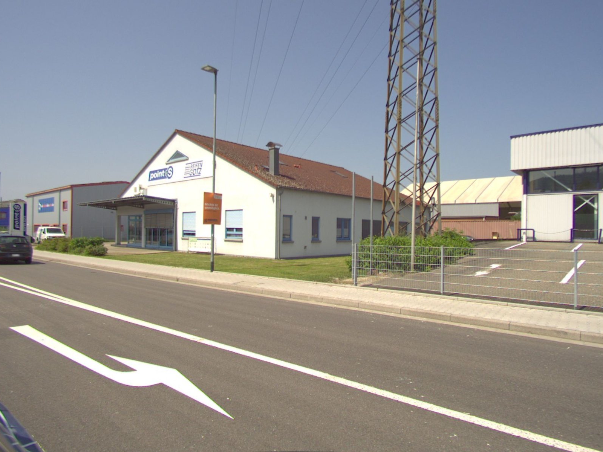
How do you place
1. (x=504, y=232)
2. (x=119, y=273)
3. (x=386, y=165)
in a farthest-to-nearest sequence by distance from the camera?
(x=504, y=232) > (x=386, y=165) > (x=119, y=273)

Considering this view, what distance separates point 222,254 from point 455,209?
43.4 meters

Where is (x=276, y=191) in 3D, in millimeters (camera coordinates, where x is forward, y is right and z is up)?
(20758, -1422, 1832)

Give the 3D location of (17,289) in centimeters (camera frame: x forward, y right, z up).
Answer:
(1011, -773, -169)

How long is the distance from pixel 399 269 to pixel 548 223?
1568cm

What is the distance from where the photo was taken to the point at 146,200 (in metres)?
25.8

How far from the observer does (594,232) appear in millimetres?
21617

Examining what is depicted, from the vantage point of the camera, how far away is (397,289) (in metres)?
9.92

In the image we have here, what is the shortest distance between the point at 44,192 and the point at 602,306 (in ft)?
227

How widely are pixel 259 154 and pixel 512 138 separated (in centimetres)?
1834

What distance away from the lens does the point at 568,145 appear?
72.1 ft

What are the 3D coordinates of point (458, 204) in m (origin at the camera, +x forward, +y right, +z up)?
(56.38, 23.33, 3.13)

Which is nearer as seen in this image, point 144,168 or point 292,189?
point 292,189

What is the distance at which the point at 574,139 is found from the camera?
21773 mm

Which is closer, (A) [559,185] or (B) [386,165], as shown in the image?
(B) [386,165]

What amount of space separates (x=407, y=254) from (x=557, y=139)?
16.0 meters

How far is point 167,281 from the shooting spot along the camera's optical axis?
12915mm

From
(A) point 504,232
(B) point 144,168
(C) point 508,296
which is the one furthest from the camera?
(A) point 504,232

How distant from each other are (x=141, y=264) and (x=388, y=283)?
41.8ft

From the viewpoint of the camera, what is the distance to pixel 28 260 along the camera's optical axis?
17100 mm

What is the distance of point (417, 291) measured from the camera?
9.70 meters

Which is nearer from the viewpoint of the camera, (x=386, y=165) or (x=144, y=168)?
(x=386, y=165)

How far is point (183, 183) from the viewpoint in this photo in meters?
26.9
